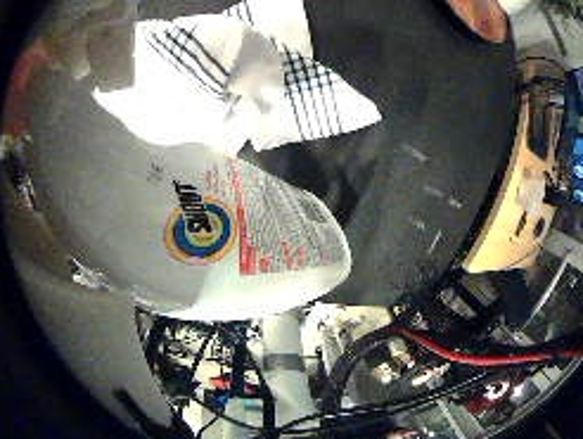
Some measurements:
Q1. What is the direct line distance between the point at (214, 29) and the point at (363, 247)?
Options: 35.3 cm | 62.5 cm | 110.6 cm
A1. 35.3 cm

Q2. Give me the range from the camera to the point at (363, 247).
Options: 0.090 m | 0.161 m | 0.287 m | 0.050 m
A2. 0.287 m

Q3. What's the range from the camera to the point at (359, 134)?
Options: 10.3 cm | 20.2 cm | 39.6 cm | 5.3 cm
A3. 20.2 cm

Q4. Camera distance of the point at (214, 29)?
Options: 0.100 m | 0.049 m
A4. 0.100 m

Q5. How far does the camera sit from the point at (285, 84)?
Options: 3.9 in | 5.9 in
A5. 5.9 in

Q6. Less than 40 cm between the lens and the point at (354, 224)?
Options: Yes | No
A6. Yes

